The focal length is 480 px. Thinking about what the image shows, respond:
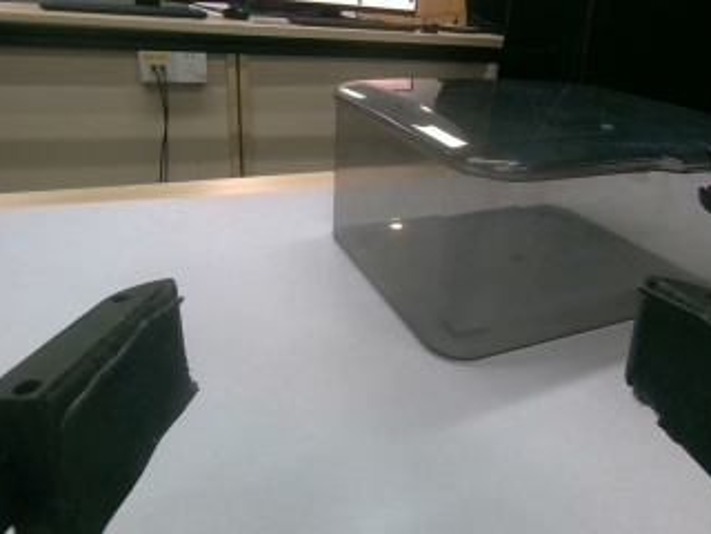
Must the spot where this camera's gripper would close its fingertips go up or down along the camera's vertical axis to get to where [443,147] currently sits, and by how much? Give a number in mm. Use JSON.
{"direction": "up", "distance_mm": 58}

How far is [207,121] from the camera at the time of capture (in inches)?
55.32

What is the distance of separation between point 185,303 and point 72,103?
1243 millimetres

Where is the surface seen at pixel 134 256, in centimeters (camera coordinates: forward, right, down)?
(30.4, -13.9, -0.6)

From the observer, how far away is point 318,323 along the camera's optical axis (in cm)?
25.6

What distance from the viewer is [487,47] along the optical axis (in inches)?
51.20

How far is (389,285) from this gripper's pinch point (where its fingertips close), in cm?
15.8

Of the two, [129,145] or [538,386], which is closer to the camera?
[538,386]

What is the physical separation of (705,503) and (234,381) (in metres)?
0.19

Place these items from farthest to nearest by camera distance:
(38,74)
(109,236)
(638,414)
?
(38,74) → (109,236) → (638,414)

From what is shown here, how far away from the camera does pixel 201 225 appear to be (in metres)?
0.35

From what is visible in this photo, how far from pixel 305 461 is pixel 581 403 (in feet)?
0.42

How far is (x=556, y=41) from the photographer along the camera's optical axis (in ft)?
4.44

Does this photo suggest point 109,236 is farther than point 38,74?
No

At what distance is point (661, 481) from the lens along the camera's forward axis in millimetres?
184

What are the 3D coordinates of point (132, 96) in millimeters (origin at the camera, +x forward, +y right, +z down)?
(1285, -596, -454)

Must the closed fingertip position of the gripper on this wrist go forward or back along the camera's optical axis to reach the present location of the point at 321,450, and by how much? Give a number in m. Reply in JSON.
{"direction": "forward", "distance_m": 0.072}

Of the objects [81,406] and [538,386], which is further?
[538,386]

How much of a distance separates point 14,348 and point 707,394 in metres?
0.26

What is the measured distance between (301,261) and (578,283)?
16.5cm

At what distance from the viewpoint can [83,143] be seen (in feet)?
4.24

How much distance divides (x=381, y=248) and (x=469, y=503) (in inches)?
5.62

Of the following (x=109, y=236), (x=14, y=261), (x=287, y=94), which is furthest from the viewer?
(x=287, y=94)

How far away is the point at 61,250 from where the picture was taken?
1.002ft

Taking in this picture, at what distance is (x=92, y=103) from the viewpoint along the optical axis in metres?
1.25

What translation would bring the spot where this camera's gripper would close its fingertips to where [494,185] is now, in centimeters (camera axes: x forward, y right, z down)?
(7.8, 4.5, -4.0)

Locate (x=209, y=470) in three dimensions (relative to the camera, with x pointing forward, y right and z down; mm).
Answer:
(175, -53, 74)
